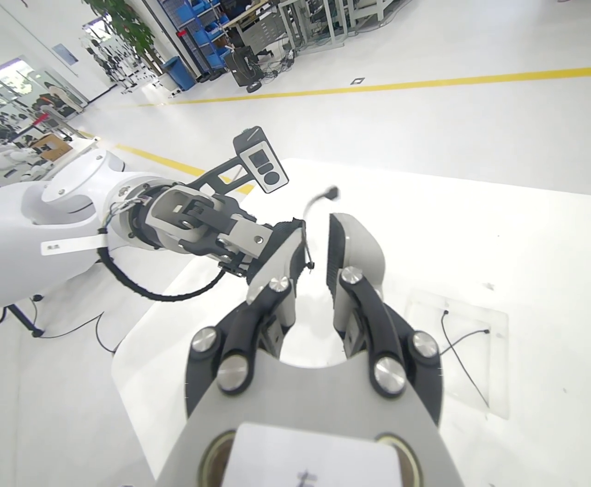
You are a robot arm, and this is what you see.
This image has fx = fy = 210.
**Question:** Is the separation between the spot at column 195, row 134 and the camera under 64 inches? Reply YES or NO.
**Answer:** NO

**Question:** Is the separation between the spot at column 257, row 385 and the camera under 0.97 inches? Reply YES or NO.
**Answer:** NO

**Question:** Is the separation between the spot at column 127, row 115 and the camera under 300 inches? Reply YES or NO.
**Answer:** YES

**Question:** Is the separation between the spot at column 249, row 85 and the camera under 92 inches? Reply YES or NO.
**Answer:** NO

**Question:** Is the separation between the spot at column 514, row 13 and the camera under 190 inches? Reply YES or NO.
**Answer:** YES

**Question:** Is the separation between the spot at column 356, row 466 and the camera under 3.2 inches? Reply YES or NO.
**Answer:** YES

